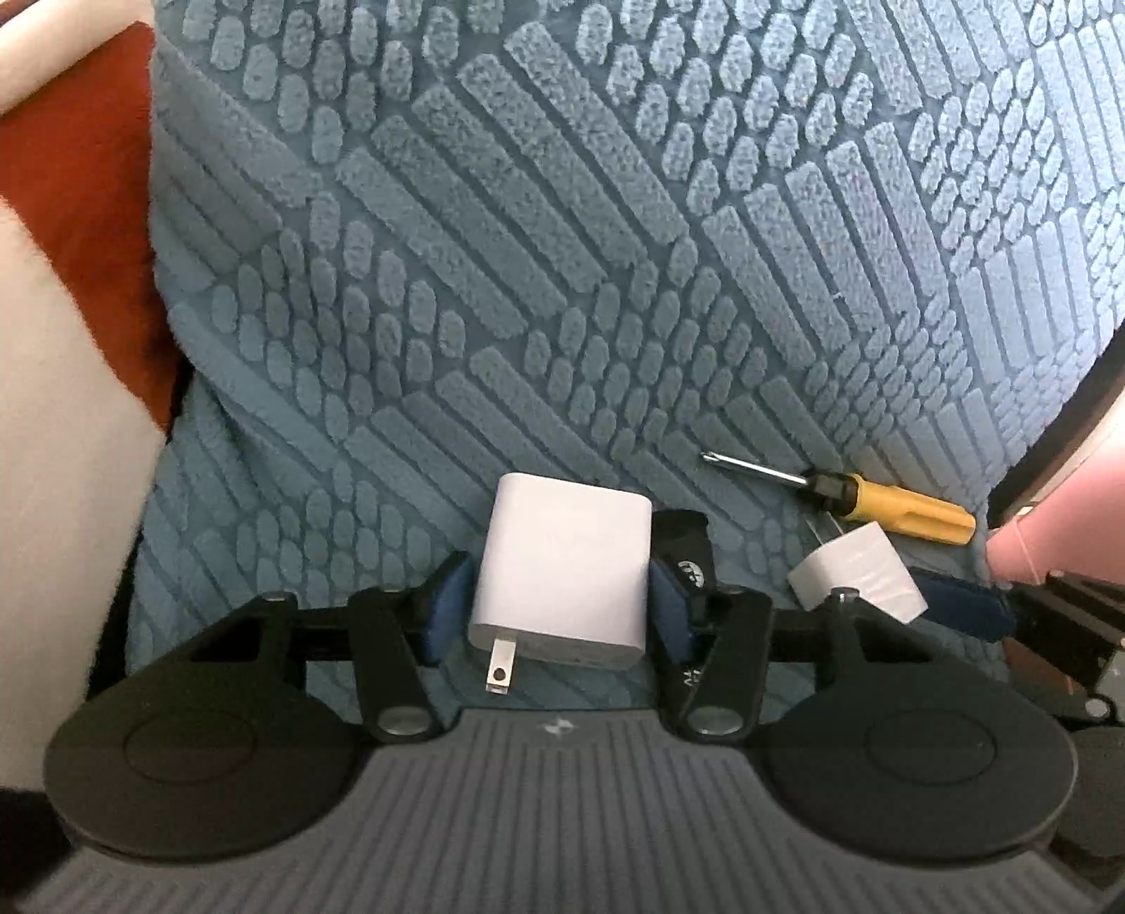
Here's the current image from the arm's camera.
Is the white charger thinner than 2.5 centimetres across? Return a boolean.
False

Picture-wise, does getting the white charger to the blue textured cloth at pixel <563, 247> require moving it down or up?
up

